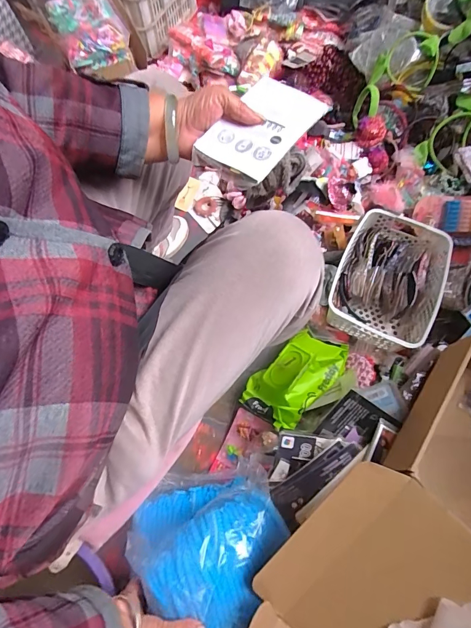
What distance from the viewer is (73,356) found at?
0.680 feet

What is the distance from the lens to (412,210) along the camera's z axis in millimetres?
799

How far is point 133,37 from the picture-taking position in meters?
0.815

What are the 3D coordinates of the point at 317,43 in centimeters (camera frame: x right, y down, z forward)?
(25.9, -85.5, 106.2)

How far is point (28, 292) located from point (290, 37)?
4.261ft

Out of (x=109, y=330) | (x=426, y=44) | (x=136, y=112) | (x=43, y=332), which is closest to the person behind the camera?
(x=43, y=332)

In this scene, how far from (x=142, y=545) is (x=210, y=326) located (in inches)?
14.97

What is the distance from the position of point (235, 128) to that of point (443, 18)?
0.843m

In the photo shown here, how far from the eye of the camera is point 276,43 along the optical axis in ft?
3.634

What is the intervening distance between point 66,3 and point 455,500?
52.94 inches

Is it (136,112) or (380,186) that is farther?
(380,186)

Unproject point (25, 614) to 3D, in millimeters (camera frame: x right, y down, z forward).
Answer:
(-191, 271, 341)

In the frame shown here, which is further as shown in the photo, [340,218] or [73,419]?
[340,218]

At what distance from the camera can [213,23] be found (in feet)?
3.484

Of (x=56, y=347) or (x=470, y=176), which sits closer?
(x=56, y=347)

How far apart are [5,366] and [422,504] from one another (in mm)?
500

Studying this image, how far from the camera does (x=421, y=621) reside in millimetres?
467

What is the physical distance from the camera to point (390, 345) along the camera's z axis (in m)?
0.738

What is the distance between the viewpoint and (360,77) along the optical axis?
94.8cm

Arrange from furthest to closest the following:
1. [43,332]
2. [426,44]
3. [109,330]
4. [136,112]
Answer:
1. [426,44]
2. [136,112]
3. [109,330]
4. [43,332]

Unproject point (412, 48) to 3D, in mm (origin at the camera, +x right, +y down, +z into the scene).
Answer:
(446, -668, 850)

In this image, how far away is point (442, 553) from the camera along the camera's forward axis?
18.29 inches

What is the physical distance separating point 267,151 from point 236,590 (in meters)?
0.561
